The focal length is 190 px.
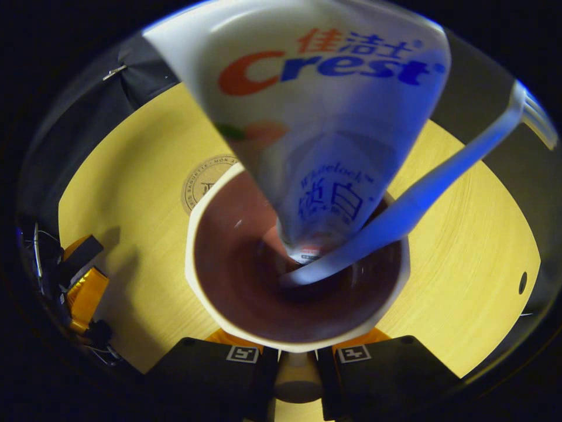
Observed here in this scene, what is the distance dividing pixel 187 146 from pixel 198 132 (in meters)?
0.032

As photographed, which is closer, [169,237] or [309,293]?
[309,293]

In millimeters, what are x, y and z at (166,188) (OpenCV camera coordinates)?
(-159, -36, 224)

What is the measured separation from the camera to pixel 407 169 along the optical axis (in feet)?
0.615

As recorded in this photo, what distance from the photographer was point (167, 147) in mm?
261

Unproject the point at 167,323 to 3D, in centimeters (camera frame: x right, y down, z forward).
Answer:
(-14.1, 15.0, 15.6)

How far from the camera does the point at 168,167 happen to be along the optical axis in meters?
0.241

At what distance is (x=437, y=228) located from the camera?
159 mm

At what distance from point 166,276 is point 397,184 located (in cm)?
29.3

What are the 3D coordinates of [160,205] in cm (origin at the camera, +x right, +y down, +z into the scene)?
(-16.2, -1.0, 21.4)

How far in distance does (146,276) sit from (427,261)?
0.334 m

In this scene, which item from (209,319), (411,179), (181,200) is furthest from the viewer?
(181,200)

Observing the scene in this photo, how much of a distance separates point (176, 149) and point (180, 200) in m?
0.116

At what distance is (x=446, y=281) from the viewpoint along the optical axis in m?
0.137

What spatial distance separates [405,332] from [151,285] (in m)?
0.302

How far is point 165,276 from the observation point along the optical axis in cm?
17.8

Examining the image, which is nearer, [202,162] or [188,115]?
[202,162]

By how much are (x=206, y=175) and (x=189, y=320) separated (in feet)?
0.653

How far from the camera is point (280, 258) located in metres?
0.144

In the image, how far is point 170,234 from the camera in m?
0.197

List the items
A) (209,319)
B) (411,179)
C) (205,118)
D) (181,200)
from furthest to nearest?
(205,118) → (181,200) → (411,179) → (209,319)

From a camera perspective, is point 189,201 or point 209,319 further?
point 189,201

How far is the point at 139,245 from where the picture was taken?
0.646 ft
